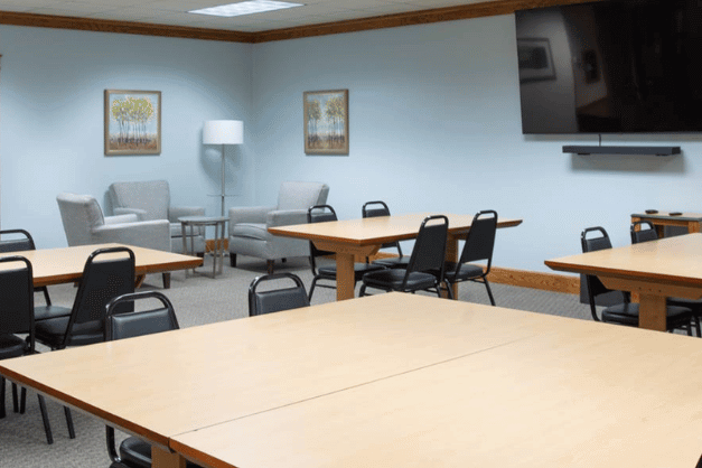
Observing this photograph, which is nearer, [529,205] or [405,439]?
[405,439]

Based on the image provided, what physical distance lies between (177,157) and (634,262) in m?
6.74

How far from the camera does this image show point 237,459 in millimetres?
1806

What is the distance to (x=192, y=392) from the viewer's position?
2283 millimetres

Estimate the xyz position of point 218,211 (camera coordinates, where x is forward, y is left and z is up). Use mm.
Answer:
(10662, 1611, 280)

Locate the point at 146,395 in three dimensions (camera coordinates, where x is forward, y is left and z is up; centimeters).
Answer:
(224, 52, -41)

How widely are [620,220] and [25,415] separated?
5.21m

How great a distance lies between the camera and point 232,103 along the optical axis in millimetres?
10747

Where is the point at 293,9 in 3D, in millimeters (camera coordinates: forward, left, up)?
(8663, 568, 2233)

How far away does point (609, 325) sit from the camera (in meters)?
3.22

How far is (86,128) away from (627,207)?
5.59m

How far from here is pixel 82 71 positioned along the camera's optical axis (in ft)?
30.5

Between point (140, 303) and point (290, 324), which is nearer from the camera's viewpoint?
point (290, 324)

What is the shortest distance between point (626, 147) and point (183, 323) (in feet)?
13.0

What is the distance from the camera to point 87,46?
9320 mm

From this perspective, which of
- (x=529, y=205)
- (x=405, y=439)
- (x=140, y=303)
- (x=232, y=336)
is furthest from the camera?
(x=529, y=205)

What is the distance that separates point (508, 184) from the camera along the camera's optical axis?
841 centimetres

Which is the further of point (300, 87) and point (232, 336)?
point (300, 87)

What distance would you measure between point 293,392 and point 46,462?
2.05 metres

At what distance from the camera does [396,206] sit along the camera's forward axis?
941 cm

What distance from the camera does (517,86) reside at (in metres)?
8.24

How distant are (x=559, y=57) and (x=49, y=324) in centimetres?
515

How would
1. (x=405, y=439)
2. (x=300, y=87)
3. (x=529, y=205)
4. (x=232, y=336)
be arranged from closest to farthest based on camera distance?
1. (x=405, y=439)
2. (x=232, y=336)
3. (x=529, y=205)
4. (x=300, y=87)
